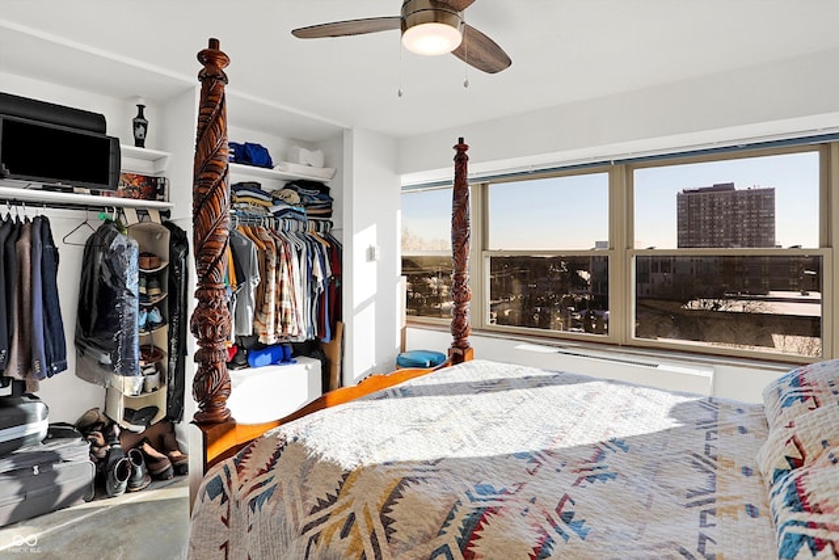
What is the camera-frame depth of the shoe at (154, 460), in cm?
275.2
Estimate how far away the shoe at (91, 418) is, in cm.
289.0
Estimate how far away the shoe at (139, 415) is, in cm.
284.2
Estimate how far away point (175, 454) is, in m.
2.908
